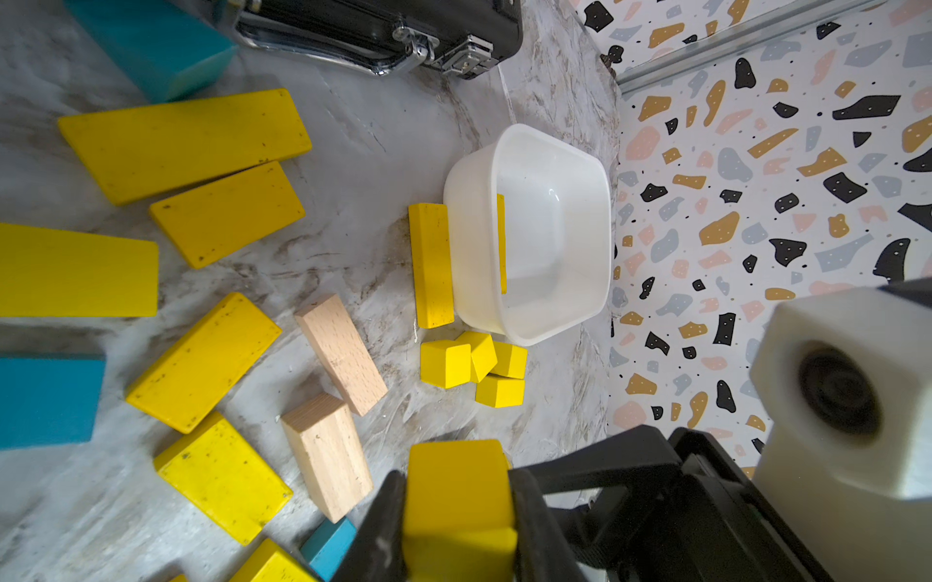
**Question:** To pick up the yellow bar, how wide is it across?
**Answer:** Roughly 0.031 meters.

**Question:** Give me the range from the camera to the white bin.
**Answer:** Roughly 0.301 meters.

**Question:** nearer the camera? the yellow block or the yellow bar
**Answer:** The yellow block.

